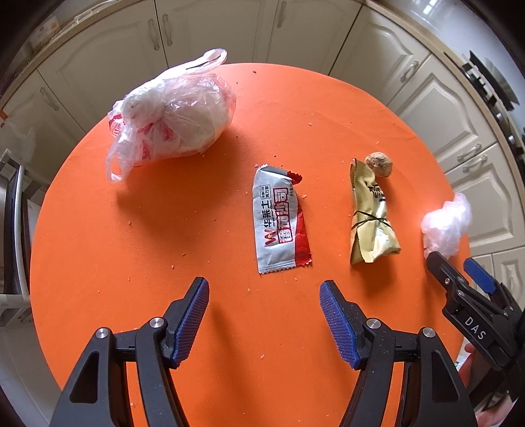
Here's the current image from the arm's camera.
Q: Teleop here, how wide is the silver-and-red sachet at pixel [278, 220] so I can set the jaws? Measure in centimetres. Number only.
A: 3.8
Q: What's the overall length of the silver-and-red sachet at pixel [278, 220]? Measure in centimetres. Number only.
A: 8.1
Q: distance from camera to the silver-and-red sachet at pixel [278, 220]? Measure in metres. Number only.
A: 0.159
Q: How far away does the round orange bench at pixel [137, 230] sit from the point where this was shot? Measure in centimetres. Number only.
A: 14.6
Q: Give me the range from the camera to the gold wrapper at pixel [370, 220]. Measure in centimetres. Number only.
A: 14.6
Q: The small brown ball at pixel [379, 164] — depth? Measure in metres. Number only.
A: 0.164
